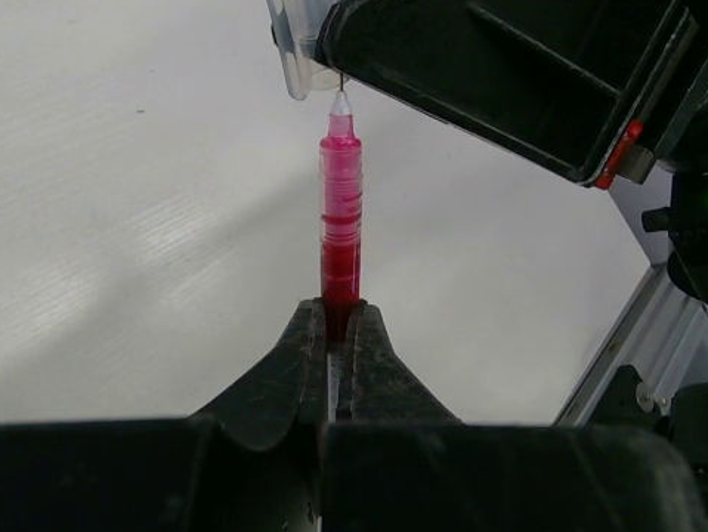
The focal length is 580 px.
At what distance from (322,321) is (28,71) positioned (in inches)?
11.97

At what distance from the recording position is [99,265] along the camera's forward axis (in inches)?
12.95

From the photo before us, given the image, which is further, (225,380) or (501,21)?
(225,380)

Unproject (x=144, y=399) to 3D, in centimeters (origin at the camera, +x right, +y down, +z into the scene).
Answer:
(-11.6, 7.4, 32.3)

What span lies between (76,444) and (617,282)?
668mm

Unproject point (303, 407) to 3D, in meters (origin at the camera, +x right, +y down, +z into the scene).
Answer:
(-0.007, 0.020, 0.082)

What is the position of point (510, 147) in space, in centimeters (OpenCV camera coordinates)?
(4.1, -3.1, 14.8)

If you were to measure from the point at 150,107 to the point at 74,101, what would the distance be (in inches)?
1.77

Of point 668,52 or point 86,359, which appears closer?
point 668,52

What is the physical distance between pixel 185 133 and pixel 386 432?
37.8 cm

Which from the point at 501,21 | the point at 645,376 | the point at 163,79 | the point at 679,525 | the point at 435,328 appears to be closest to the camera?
the point at 679,525

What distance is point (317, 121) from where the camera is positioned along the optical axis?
0.448 metres

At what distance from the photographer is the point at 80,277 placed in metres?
0.321

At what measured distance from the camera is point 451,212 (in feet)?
1.665

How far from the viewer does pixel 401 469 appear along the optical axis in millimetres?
33

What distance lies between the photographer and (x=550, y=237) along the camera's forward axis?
0.580m

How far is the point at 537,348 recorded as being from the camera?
0.524 meters

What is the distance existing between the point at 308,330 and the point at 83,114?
0.293 m

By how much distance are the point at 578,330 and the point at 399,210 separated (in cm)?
23.3

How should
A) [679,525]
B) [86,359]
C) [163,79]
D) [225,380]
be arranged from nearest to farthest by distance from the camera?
[679,525] < [86,359] < [225,380] < [163,79]

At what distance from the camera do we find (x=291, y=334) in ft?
0.387

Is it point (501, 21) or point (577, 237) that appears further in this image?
point (577, 237)

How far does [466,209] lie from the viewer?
1.703ft
